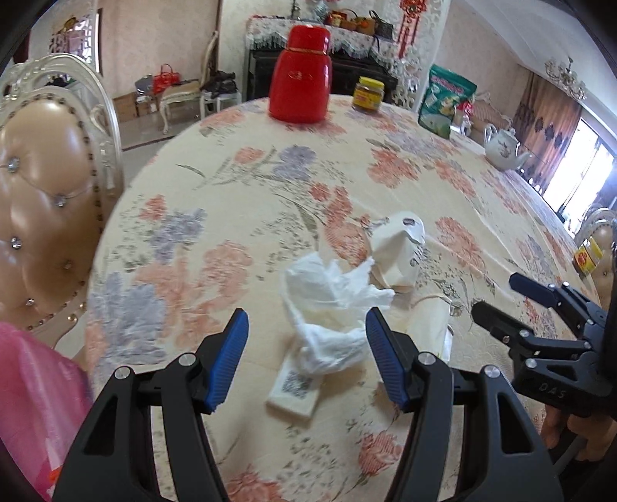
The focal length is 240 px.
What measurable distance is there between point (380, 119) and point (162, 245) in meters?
0.659

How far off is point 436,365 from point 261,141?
417 mm

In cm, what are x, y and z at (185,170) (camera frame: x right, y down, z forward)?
(-18.3, -12.6, 30.8)

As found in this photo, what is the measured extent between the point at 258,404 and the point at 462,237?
1.116 ft

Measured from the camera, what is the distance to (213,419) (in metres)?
0.130

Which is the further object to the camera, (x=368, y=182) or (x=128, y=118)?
(x=128, y=118)

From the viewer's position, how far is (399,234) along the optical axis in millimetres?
210

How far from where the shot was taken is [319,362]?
13.5 centimetres

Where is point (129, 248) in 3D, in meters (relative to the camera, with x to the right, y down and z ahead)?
(-0.195, -0.006, 0.208)

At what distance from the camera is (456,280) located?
0.247 m

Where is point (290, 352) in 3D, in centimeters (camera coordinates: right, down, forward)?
(-1.2, 6.9, 15.7)

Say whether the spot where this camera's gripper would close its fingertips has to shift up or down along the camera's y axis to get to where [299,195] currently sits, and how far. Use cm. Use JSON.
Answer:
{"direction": "up", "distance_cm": 10.9}

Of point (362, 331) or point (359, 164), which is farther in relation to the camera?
point (359, 164)

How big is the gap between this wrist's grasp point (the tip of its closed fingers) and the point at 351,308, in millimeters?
41

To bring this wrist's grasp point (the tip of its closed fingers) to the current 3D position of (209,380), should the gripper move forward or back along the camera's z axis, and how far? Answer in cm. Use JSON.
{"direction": "back", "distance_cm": 5.9}

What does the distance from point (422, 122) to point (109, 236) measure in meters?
0.878

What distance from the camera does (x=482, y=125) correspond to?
108.21 inches

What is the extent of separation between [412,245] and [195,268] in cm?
20.6

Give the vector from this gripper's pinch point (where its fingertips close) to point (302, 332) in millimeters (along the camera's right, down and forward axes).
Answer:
(-3, 12, 7)

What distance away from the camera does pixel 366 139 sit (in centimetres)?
46.7

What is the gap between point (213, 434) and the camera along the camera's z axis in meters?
0.123

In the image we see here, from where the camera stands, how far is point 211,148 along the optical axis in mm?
354

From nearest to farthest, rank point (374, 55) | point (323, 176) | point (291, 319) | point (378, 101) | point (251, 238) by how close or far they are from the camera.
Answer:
point (291, 319) < point (251, 238) < point (323, 176) < point (378, 101) < point (374, 55)

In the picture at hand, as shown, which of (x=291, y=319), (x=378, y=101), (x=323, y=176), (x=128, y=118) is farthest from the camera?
(x=128, y=118)

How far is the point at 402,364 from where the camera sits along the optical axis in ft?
0.254

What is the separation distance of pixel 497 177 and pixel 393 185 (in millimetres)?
522
